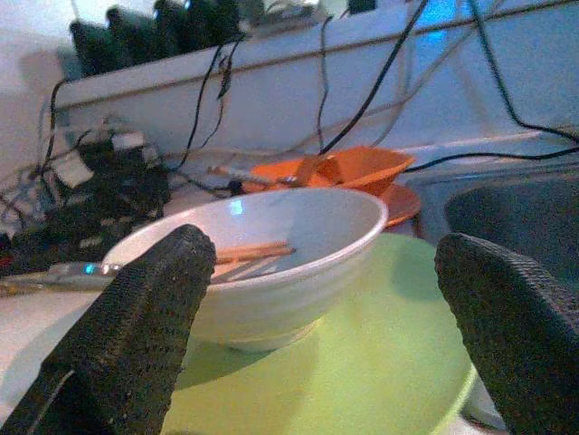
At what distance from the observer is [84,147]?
0.604 m

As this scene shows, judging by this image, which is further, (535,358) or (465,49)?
(465,49)

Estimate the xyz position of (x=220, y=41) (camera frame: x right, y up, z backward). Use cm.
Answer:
(-12.3, 30.1, -61.8)

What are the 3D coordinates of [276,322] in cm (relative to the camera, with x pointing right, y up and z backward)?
(-0.7, -4.6, -16.5)

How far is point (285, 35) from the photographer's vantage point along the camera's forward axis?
1.724 feet

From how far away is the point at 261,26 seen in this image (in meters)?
0.503

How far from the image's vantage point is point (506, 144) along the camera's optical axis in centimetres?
51.5

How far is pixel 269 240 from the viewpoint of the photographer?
27.8cm

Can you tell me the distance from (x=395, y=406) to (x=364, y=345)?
4.2cm

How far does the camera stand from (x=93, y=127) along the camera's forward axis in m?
0.655

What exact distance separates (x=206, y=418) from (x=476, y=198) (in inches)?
16.13

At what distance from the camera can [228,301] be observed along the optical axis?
15.2cm

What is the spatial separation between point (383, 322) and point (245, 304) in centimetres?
9.0

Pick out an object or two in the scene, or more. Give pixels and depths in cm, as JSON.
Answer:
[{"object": "white bowl", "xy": [263, 264], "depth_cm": 24.9}]

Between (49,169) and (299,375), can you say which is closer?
(299,375)

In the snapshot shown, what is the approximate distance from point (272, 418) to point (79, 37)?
0.771 meters

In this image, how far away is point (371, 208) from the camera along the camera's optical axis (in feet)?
0.729

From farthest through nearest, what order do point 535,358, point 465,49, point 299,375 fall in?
1. point 465,49
2. point 299,375
3. point 535,358
